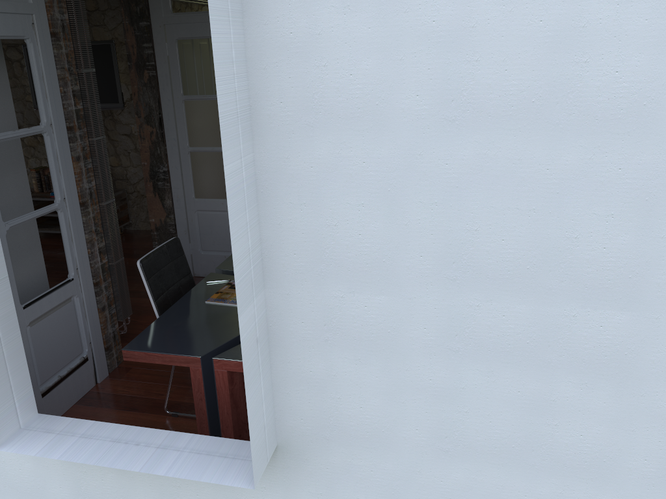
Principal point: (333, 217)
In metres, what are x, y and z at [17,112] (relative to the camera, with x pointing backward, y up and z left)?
(-6.63, 1.21, 3.63)

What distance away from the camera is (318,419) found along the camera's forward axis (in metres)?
1.86

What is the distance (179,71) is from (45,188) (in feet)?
9.26

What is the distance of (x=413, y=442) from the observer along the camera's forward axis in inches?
71.0

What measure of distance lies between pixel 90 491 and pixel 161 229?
10.5ft

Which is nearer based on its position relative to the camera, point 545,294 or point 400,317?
point 545,294

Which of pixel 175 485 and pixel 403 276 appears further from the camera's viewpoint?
pixel 175 485

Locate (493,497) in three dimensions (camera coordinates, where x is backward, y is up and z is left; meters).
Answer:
(-1.79, -0.87, -0.50)

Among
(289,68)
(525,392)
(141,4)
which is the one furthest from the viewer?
(141,4)

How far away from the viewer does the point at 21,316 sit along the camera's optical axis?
2.97m

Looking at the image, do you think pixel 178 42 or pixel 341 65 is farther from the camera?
pixel 178 42

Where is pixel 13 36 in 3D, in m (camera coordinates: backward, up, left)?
(-2.87, 0.90, 1.59)

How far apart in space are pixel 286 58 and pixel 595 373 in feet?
3.98

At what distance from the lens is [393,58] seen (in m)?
1.48

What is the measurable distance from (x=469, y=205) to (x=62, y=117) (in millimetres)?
2552

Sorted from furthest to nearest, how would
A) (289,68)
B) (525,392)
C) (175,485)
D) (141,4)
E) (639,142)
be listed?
(141,4) > (175,485) > (525,392) > (289,68) > (639,142)

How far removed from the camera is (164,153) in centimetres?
496

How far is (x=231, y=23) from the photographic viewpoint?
1475 millimetres

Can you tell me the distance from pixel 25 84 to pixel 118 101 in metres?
1.30

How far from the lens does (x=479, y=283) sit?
5.26 ft

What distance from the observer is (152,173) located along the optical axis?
5.05 meters

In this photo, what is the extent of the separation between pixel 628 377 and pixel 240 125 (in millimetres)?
1265

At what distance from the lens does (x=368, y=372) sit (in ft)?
5.81
